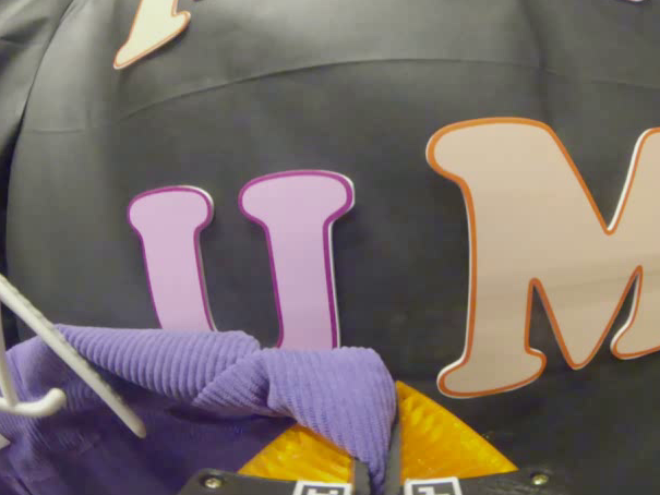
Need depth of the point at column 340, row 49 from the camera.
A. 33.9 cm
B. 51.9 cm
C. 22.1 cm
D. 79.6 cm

A

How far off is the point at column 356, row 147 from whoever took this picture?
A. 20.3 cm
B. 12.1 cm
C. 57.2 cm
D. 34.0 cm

D

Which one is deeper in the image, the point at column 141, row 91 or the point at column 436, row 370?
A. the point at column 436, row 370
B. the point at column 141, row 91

B

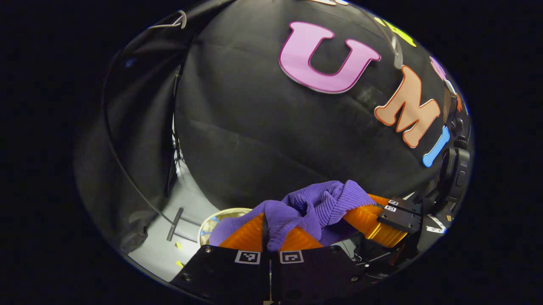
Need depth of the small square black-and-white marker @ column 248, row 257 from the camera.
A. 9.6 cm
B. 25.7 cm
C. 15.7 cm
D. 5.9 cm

D

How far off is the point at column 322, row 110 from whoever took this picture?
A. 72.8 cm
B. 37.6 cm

B

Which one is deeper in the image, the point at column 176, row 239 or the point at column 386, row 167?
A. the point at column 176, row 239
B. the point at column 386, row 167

A

